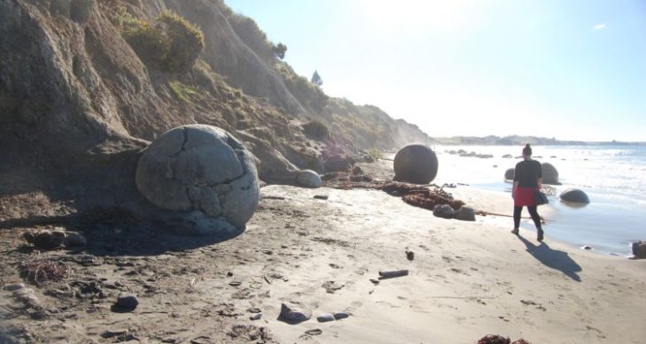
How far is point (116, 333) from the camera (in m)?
2.79
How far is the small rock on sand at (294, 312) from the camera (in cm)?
326.4
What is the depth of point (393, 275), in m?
4.58
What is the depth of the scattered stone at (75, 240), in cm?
441.4
